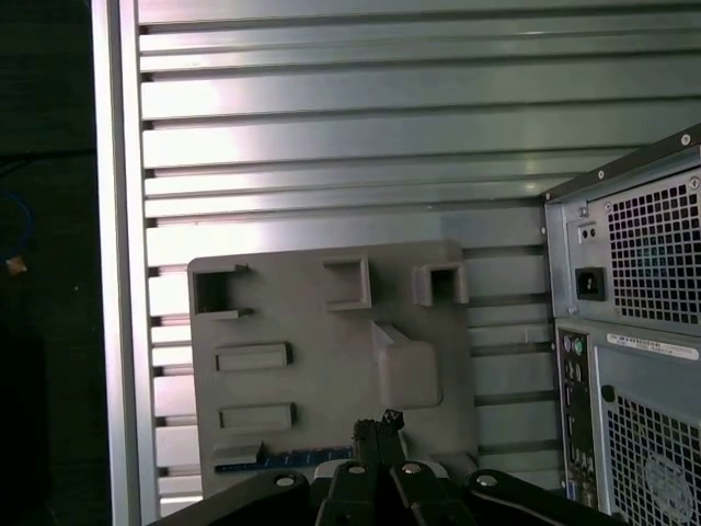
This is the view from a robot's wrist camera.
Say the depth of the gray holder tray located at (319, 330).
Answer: around 0.341 meters
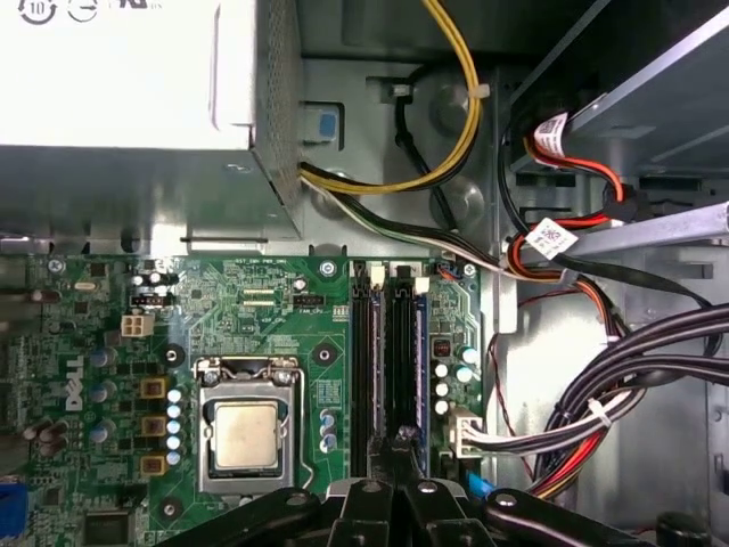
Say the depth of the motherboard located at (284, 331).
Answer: around 0.227 meters
